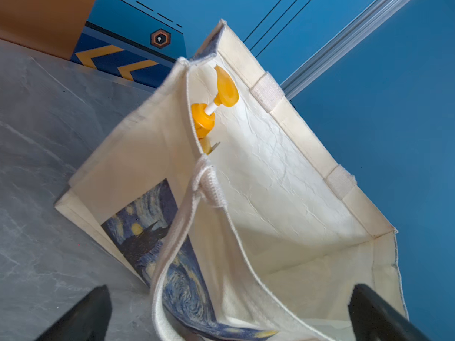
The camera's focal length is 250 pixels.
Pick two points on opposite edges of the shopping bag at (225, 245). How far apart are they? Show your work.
Real size: about 28.8 cm
Opposite edges: (152, 306), (333, 159)
Size in the image = sqrt((333 - 152)^2 + (306 - 159)^2) = 233 px
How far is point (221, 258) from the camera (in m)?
0.19
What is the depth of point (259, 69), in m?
0.33
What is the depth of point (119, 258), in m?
0.35
